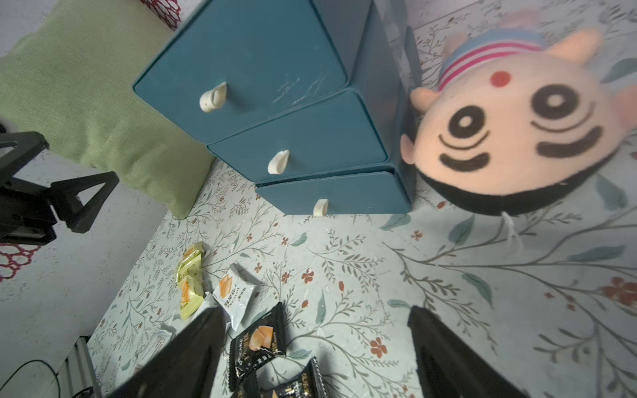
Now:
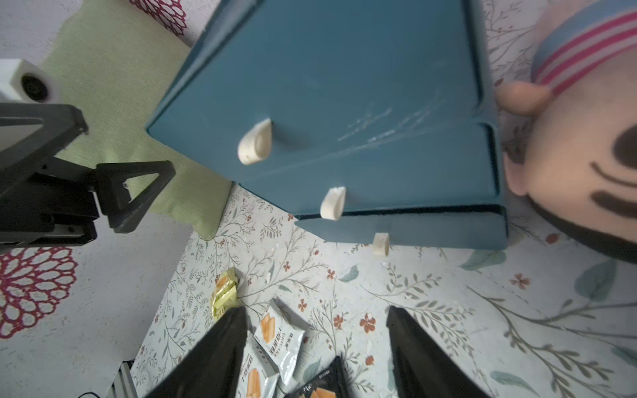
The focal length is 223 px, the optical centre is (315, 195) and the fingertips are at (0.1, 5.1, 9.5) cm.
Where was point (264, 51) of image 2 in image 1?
[218, 31]
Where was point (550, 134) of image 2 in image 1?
[425, 119]
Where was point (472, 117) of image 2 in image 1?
[346, 86]
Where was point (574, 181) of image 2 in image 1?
[432, 148]
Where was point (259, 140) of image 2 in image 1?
[215, 94]
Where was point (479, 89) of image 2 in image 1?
[341, 65]
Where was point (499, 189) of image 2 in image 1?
[387, 153]
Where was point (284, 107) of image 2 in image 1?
[233, 72]
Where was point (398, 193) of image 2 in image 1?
[325, 156]
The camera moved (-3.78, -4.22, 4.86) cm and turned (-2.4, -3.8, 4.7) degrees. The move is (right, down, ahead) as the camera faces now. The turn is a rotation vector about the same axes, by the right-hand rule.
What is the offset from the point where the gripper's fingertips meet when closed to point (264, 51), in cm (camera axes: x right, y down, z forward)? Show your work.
Same point in image 1: (218, 31)
Lens distortion: small
Corrected for the turn = (218, 31) rotated by (2.4, 3.8, -4.7) degrees = (219, 29)
Disparity in x = 219 - 264 = -45 px
Pixels from centre = 219 - 315 = -96 px
Depth = (focal length * move right - pixels from centre * move ahead) / disparity = (223 * (-3.78) - (-96) * 4.86) / (-45) = (-842.94 - (-466.56)) / (-45) = -376.38 / (-45) = 8.4 cm
Right of the camera ~ -1.9 cm
Down from the camera ~ -5.0 cm
From the fingertips = (right, down, depth) - fingertips = (-1.9, -5.0, 8.4) - (0.1, 5.1, 9.5) = (-2.0, -10.1, -1.1) cm
Is that point where the fingertips would close? no
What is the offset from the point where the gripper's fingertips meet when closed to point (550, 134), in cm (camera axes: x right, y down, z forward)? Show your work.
Same point in image 1: (425, 119)
Lens distortion: small
Corrected for the turn = (425, 119) rotated by (2.4, 3.8, -4.7) degrees = (439, 96)
Disparity in x = 439 - 550 = -111 px
Pixels from centre = 439 - 315 = 124 px
Depth = (focal length * move right - pixels from centre * move ahead) / disparity = (223 * (-3.78) - 124 * 4.86) / (-111) = (-842.94 - 602.64) / (-111) = -1445.58 / (-111) = 13.0 cm
Right of the camera ~ 13.8 cm
Down from the camera ~ -3.3 cm
From the fingertips = (right, down, depth) - fingertips = (13.8, -3.3, 13.0) - (0.1, 5.1, 9.5) = (13.7, -8.4, 3.5) cm
Is that point where the fingertips would close? no
